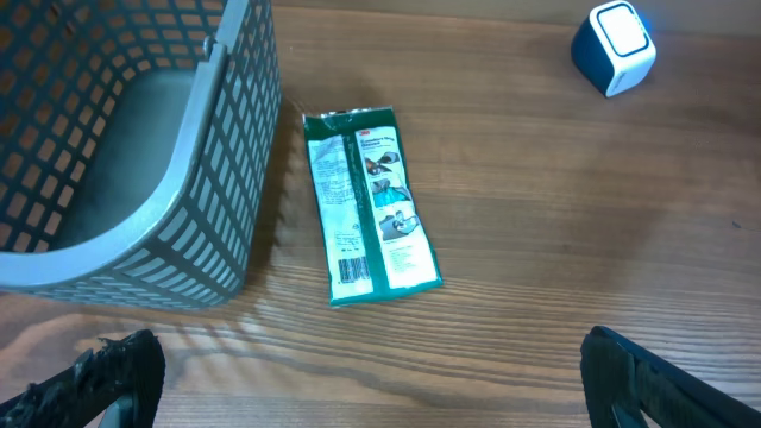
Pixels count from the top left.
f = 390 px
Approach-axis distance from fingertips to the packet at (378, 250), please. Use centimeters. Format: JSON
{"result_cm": 34.4}
